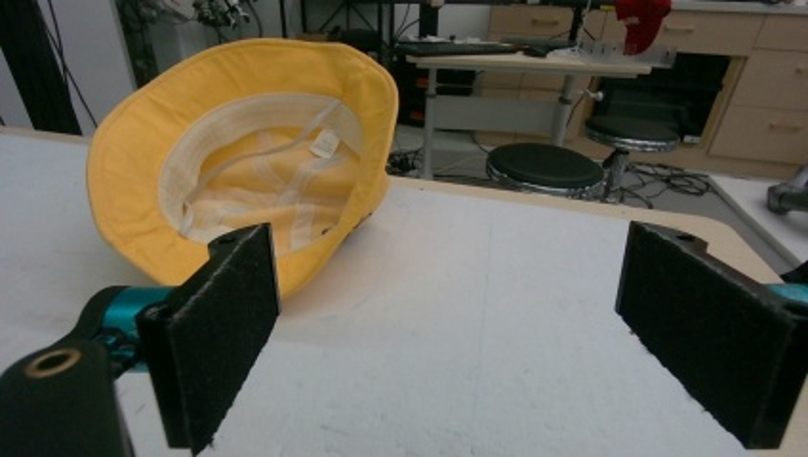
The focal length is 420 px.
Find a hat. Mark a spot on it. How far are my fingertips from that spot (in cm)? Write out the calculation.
Where the fingertips would meet: pixel (436, 252), depth ≈ 11.2 cm
Hat: pixel (244, 143), depth ≈ 35.1 cm
Forward = object depth − fingertip depth = 35.1 − 11.2 = 23.9 cm
Right of the fingertips ≈ -14.4 cm
Down from the fingertips ≈ -7.8 cm
Distance = √(forward² + right² + down²) = √(23.9² + (-14.4)² + (-7.8)²) = 29.0 cm
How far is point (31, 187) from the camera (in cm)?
38.1
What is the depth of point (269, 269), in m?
0.099
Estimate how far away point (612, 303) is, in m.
0.266
